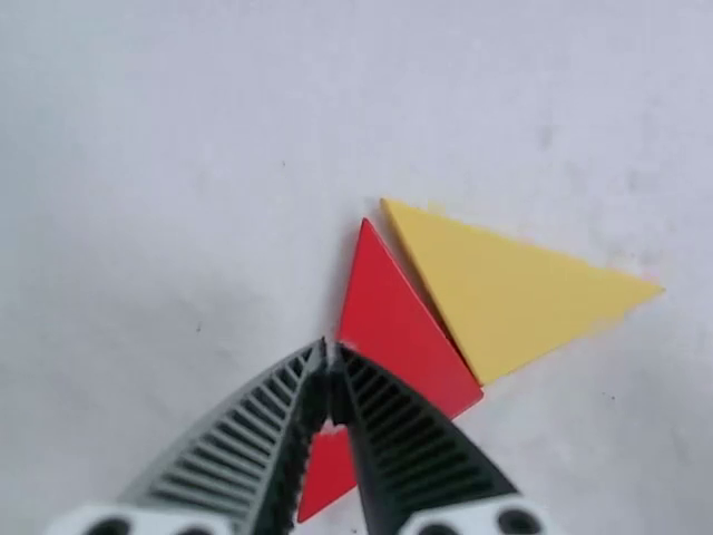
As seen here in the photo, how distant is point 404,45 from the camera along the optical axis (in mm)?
178

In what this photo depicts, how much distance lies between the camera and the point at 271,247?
0.166 meters

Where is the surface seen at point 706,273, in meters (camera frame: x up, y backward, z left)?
(-0.002, -0.171, -0.119)

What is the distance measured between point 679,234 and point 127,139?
0.189 metres

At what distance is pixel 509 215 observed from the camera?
171mm

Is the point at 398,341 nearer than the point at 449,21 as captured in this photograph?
Yes

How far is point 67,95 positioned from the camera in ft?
0.560

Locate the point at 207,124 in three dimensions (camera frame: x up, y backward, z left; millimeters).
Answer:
(49, -171, 50)

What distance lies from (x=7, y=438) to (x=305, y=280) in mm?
104

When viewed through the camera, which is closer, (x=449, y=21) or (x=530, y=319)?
(x=530, y=319)

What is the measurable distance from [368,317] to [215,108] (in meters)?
0.088

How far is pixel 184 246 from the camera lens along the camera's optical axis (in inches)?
6.50

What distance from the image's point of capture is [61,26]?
0.174m

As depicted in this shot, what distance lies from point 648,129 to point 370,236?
0.348 ft

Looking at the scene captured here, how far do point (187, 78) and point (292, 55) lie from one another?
0.121ft

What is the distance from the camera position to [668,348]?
167mm

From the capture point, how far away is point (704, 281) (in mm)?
171

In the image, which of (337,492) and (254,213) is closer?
(337,492)

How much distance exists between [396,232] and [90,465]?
0.120 meters

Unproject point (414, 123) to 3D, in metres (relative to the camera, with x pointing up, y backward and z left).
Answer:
(0.050, -0.174, -0.020)

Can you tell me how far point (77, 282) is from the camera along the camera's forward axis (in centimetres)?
16.2
